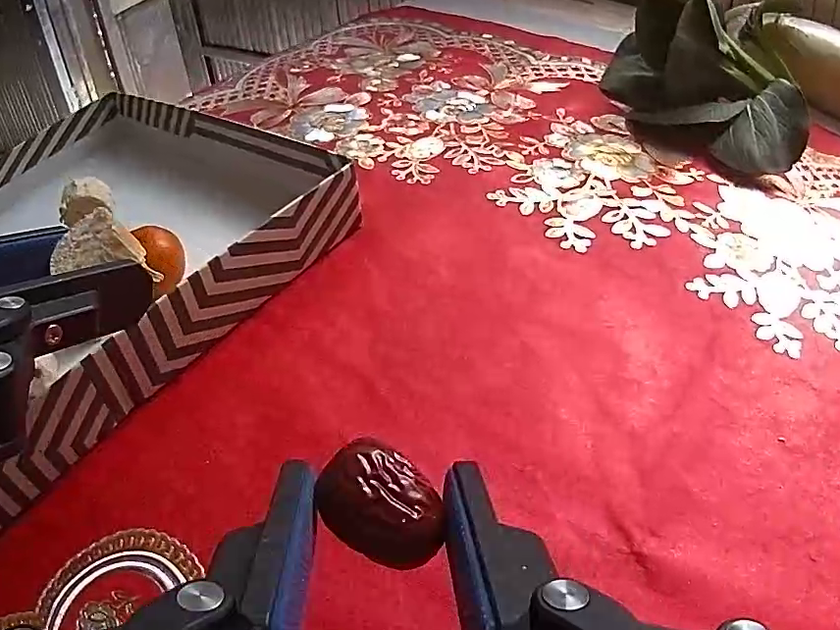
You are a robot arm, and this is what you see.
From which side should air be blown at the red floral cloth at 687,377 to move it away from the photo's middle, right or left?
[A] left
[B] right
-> [A]
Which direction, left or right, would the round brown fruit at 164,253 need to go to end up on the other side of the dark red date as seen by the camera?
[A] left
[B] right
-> [B]
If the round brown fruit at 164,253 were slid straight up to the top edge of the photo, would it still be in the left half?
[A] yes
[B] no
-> [A]
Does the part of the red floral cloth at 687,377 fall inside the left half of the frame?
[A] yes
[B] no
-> [B]
